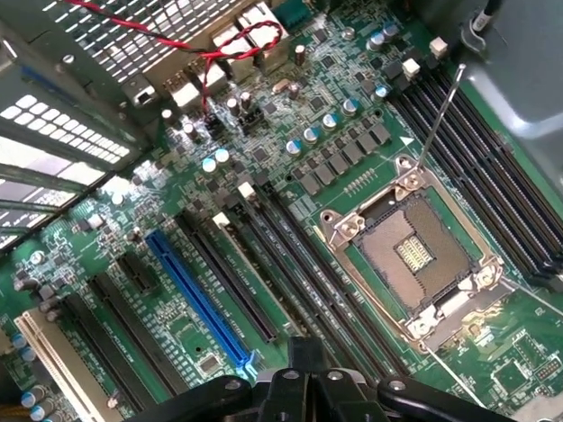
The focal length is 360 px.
[request] How far away from the viewer does the point at <9, 113> sit? Round it.
[reply] ~5 inches
[request] For the point at <82, 72> and the point at <438, 99>, whose distance to the camera is larger?
[reply] The point at <438, 99>
[request] Is the separation between the point at <519, 292> and the camera under 5 inches? (yes/no)
[reply] No
[request] Estimate the camera's range to the point at <351, 77>. Round it.
[reply] ~9 inches
[request] What distance separates the point at <438, 99> from the point at <351, 77>? Round it.
[reply] ~2 inches
[request] In this picture, how far from the camera is the point at <212, 367>? Round it.
[reply] ~8 inches
[request] Find the distance between the point at <412, 214> and the camera. Round it.
[reply] ~8 inches
